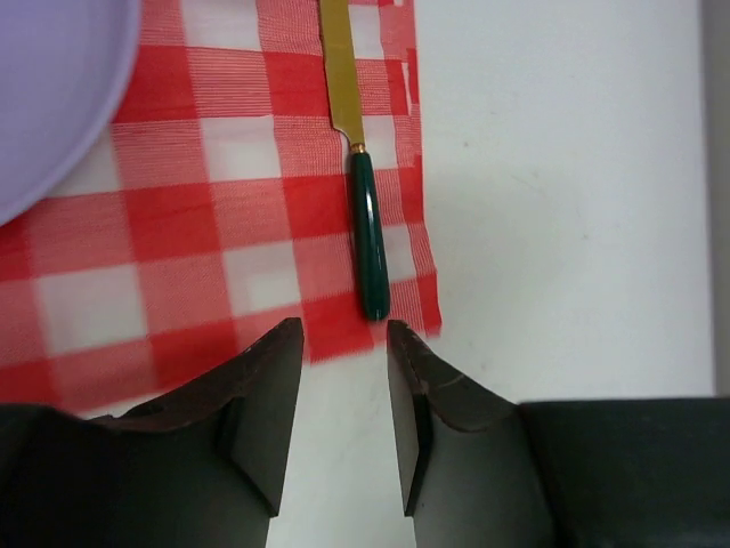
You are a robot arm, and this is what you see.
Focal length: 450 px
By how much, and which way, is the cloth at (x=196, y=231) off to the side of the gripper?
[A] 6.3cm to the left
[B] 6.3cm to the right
[A]

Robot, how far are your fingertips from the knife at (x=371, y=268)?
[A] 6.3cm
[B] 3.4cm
[A]

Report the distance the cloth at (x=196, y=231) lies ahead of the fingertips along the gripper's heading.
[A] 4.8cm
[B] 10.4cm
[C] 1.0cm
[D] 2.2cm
[A]

